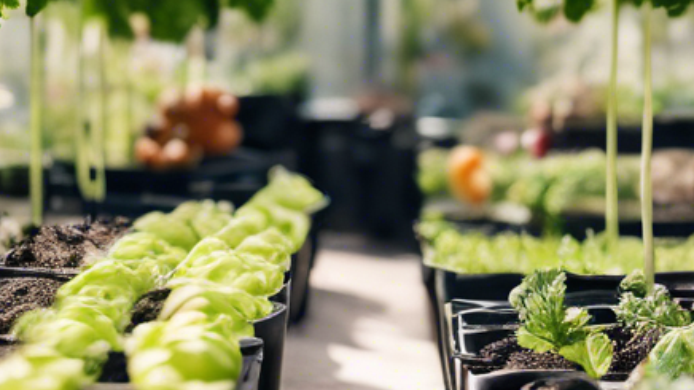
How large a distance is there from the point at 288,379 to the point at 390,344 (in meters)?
0.61

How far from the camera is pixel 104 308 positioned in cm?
224

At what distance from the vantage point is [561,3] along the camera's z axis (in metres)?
3.13

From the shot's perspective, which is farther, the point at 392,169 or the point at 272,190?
the point at 392,169

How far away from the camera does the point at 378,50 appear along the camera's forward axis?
730 cm

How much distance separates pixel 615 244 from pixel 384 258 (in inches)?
106

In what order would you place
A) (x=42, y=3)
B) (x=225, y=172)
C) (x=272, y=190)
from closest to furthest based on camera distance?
(x=42, y=3) → (x=272, y=190) → (x=225, y=172)

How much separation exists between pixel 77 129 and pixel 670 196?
233 cm

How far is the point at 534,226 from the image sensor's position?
4247mm

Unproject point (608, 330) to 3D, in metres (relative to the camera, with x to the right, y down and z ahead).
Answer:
(0.56, 0.29, 2.52)

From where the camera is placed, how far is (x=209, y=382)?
1827mm

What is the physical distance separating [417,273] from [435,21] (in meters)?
2.25

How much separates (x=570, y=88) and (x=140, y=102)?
6.96ft

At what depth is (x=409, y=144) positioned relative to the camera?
6.42 meters

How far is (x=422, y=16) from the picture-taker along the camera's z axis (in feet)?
23.5

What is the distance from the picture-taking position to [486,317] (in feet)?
8.49

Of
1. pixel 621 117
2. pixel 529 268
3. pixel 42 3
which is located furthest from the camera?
pixel 621 117

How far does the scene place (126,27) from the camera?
3938mm

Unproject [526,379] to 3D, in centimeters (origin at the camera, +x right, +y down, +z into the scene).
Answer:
(31, 32, 209)

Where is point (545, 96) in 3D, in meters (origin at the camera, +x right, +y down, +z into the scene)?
(1.01, -0.50, 5.97)

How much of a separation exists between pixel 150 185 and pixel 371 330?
3.16ft

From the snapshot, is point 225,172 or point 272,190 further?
point 225,172

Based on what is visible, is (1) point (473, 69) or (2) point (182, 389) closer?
(2) point (182, 389)
